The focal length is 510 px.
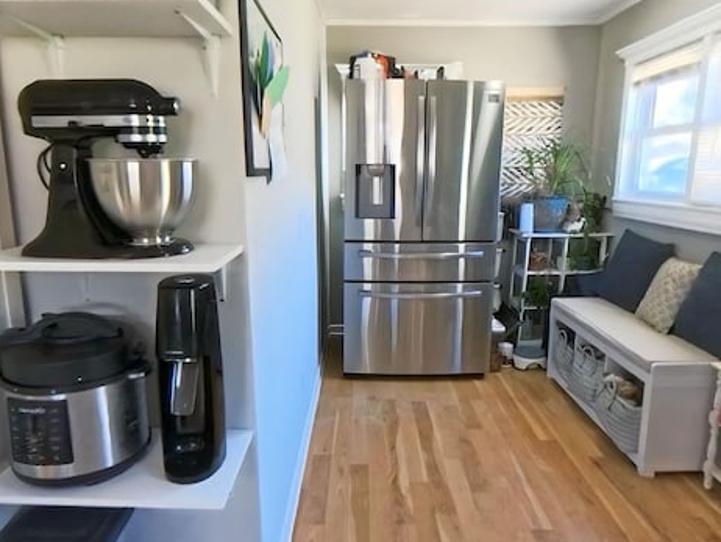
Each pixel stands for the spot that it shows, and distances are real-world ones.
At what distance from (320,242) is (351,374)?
0.93 meters

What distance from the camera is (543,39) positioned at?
12.0 ft

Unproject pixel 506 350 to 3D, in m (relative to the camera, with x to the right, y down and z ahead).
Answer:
(1.03, 0.56, 3.60)

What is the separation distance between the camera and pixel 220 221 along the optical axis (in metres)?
1.23

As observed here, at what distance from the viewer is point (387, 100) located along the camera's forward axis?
9.82 feet

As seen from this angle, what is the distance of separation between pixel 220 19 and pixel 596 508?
2175 millimetres

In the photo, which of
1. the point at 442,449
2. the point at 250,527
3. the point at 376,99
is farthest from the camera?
the point at 376,99

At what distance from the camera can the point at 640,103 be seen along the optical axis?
3.28m

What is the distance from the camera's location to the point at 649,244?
117 inches

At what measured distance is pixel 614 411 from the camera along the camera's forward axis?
2.45 metres

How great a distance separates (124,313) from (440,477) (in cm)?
160

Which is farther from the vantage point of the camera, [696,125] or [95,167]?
[696,125]

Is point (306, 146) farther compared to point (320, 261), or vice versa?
point (320, 261)

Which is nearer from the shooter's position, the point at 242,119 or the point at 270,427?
the point at 242,119

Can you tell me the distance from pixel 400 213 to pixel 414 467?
4.88 feet

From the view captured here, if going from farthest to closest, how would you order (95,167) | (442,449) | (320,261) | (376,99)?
(320,261) → (376,99) → (442,449) → (95,167)

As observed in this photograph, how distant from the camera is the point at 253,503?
1381 millimetres

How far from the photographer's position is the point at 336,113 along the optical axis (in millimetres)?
3801

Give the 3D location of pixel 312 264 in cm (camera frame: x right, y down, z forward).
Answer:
(-28, -4, 295)

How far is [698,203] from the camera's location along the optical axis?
8.90ft

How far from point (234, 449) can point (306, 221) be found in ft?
5.13

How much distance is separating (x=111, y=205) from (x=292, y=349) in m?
1.14

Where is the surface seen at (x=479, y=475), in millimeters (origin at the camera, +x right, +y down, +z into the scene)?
(538, 924, 2291)
